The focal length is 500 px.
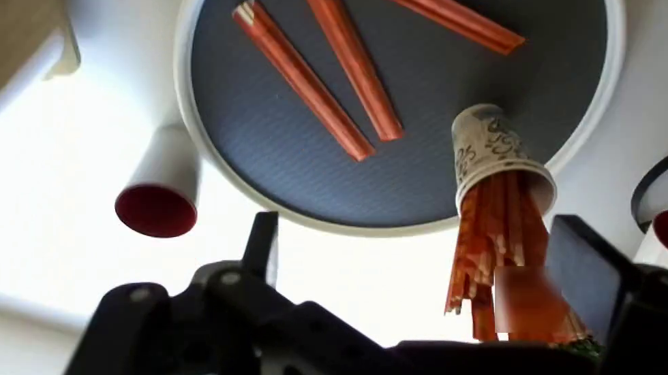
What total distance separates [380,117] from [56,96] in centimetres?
36.3

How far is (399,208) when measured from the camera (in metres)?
0.653

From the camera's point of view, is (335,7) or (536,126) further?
(536,126)

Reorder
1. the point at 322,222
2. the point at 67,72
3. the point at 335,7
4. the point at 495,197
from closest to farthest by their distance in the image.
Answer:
the point at 495,197
the point at 335,7
the point at 67,72
the point at 322,222

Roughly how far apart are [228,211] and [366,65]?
0.292m

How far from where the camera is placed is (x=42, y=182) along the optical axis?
0.640 metres

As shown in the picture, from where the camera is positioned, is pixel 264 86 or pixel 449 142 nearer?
pixel 264 86

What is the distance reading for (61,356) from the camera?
85.9cm

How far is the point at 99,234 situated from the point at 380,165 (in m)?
0.418

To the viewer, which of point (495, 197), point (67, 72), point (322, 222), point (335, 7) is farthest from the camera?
point (322, 222)

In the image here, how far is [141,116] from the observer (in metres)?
0.569

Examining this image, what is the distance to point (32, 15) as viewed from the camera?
1.318 feet

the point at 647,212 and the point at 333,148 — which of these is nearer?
the point at 333,148

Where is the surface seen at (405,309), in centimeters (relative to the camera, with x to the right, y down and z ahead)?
(11.9, 20.3, 84.1)

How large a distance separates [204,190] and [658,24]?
53.1cm

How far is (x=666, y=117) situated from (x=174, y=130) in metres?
0.560

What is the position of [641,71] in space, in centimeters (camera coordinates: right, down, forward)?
(32.1, -12.2, 53.2)

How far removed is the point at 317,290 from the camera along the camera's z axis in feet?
2.633

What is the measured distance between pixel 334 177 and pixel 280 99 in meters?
0.128

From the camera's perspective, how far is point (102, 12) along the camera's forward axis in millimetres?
482

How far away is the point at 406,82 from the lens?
520 mm

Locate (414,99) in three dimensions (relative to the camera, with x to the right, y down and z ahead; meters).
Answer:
(0.086, -0.094, 0.535)

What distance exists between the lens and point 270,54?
0.497m
